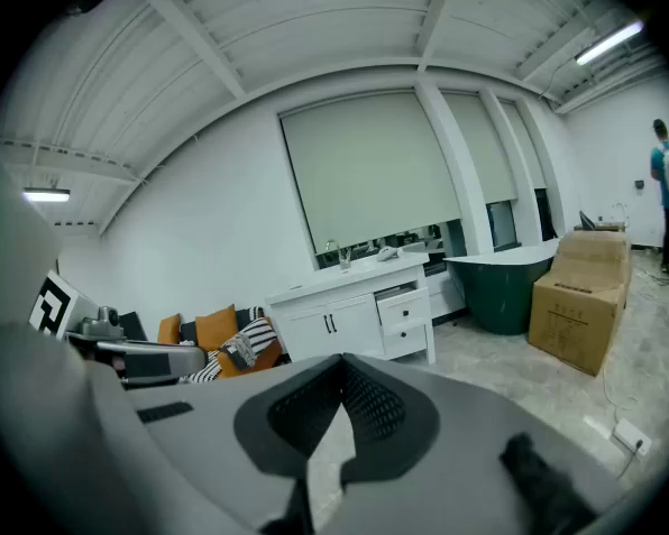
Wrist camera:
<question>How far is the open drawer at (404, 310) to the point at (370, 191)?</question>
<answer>About 120.7 centimeters.</answer>
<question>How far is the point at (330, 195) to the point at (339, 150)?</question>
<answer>About 49.4 centimeters.</answer>
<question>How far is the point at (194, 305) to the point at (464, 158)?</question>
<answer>About 331.3 centimeters.</answer>
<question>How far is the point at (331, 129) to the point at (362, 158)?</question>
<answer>About 47.5 centimeters.</answer>
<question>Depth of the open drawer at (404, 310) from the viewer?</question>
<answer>I'd estimate 86.9 centimeters.</answer>
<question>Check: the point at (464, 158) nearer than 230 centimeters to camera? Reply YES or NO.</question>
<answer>YES</answer>
